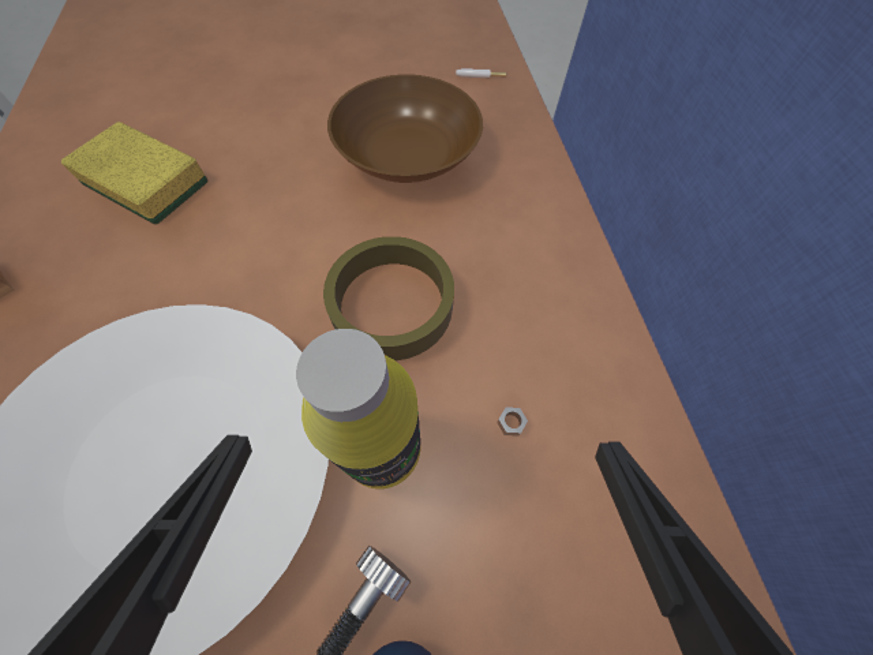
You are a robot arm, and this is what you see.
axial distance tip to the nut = 0.12 m
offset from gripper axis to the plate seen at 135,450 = 0.18 m left / 0.11 m down
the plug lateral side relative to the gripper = Right
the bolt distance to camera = 0.20 m
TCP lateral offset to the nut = 0.06 m right
